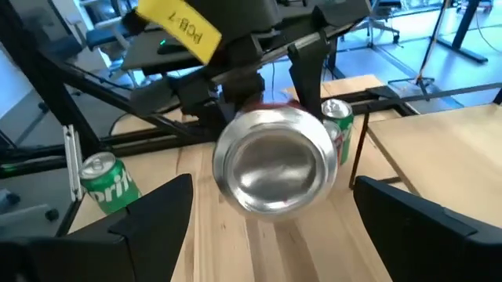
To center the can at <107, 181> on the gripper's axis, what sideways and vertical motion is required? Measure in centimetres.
23.7 centimetres left, 13.6 centimetres down

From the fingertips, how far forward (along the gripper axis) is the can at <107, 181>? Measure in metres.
0.240 metres

